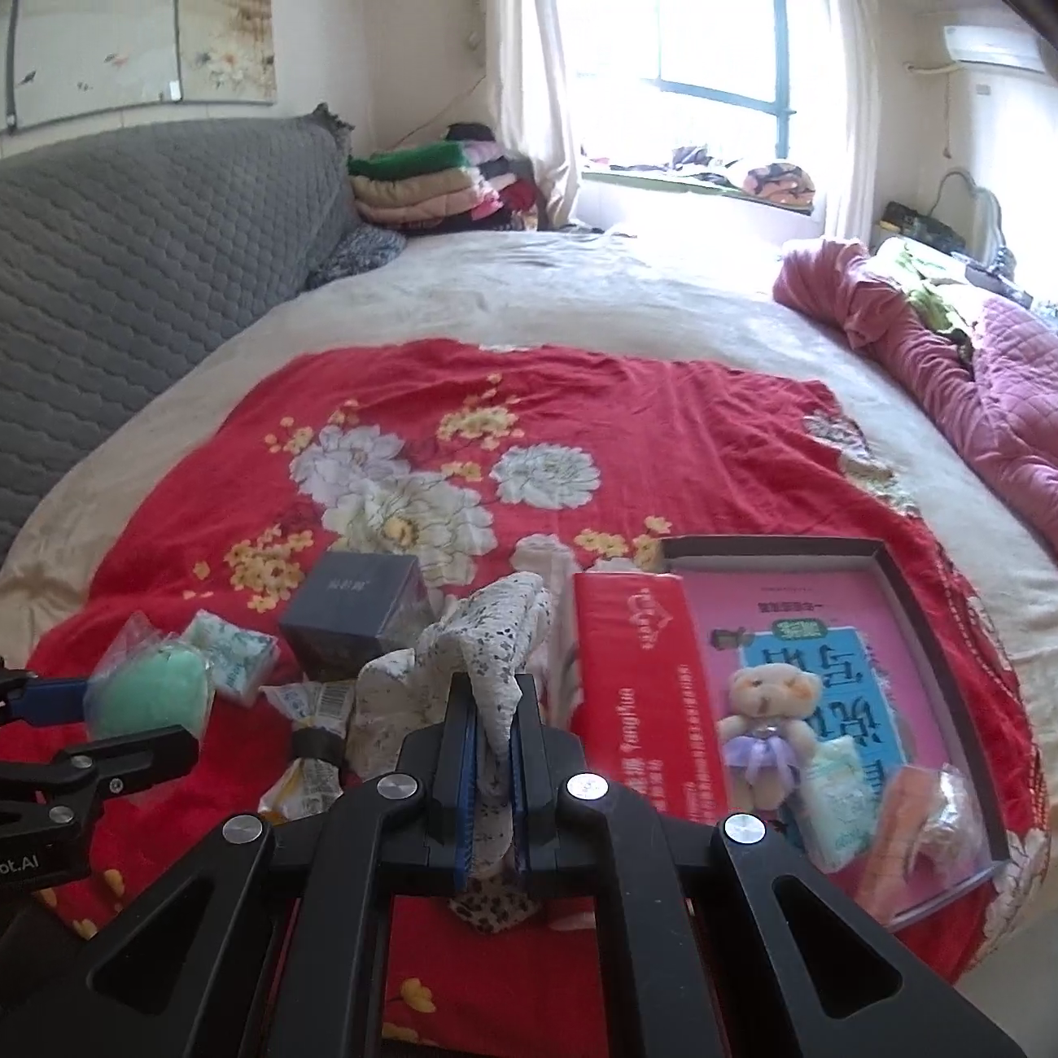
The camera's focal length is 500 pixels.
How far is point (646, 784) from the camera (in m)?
0.19
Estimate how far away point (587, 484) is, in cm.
46.7
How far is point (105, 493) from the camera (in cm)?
50.1
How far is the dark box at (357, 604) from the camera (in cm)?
32.7
